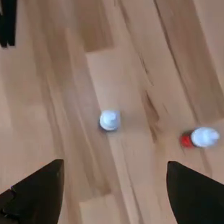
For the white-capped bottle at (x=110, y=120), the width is 1.9 centimeters.
